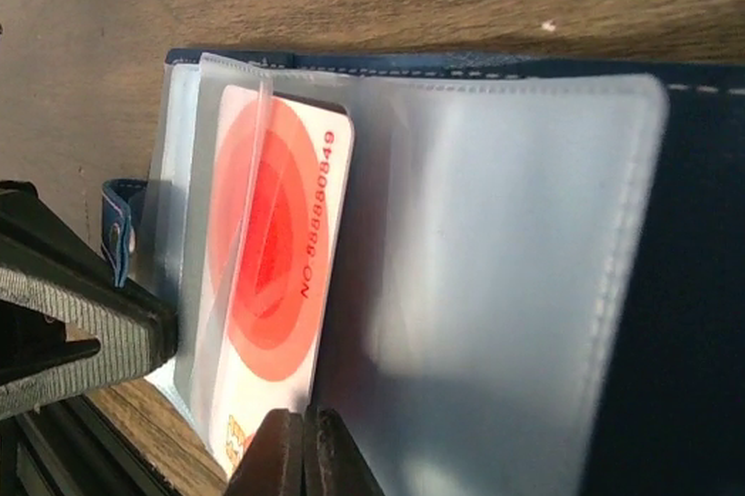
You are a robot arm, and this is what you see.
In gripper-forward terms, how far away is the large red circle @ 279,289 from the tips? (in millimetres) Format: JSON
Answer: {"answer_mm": 19}
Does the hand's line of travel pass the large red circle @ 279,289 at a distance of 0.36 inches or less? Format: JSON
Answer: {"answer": false}
